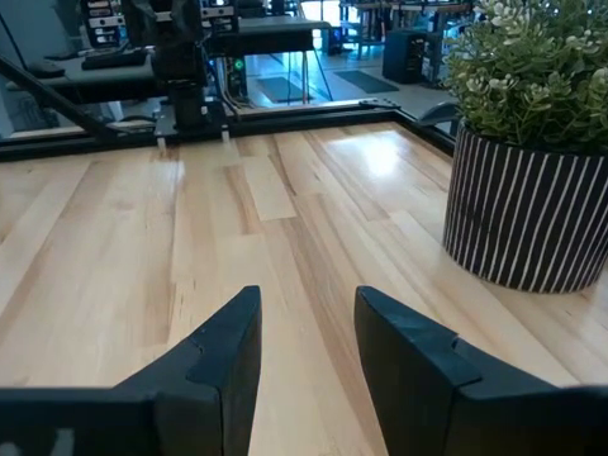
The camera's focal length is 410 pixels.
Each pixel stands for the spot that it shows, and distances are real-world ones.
Pixel column 551, row 99 and pixel column 293, row 179 are 13 in apart.
Checking pixel column 381, row 46 against pixel column 551, row 99, the one with less depth is pixel column 551, row 99.
Of pixel column 462, row 305 and pixel column 365, row 240, the one with the larger depth is pixel column 365, row 240.
From where the picture was taken, pixel column 1, row 214 is about 19 in away.
From the look of it, pixel column 578, row 200 is 12 in from the camera.
